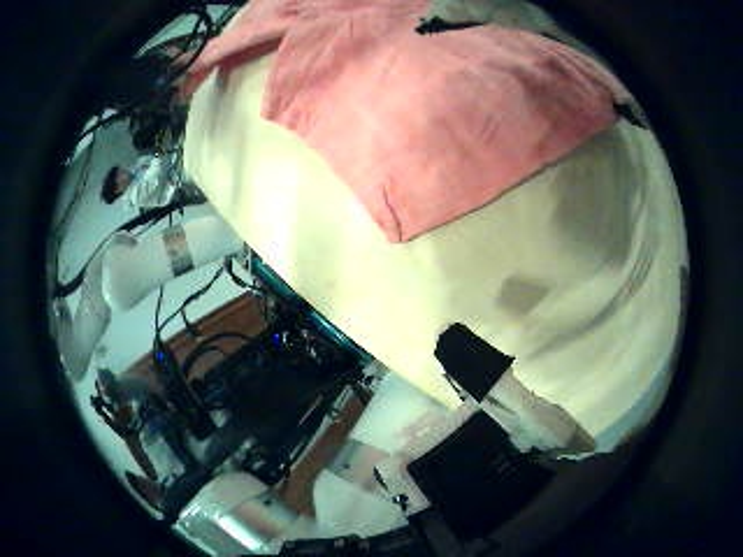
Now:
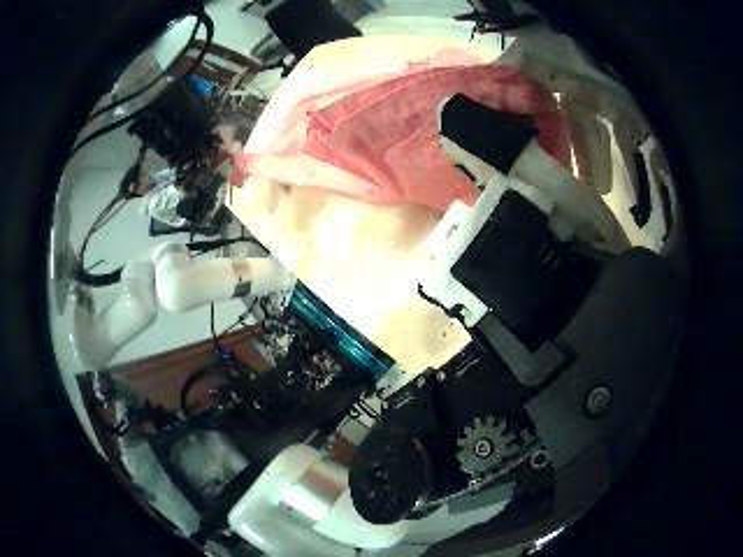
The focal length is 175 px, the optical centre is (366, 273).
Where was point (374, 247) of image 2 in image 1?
[304, 154]
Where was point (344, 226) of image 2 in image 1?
[263, 137]
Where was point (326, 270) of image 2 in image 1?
[256, 217]
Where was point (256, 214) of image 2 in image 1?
[200, 168]
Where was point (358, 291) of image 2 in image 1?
[297, 245]
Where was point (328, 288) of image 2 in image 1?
[265, 245]
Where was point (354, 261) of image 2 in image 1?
[281, 191]
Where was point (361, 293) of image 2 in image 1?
[301, 248]
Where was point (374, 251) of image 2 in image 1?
[306, 163]
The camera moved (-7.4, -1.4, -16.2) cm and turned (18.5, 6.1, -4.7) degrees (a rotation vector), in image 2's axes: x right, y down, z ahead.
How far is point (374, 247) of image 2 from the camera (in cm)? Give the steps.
Same point in image 1: (304, 154)
Lens distortion: too large to triangulate
Depth by eye ≈ 30.7 cm
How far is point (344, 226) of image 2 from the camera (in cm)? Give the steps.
Same point in image 1: (263, 137)
Lens distortion: too large to triangulate
Depth by eye ≈ 32.9 cm
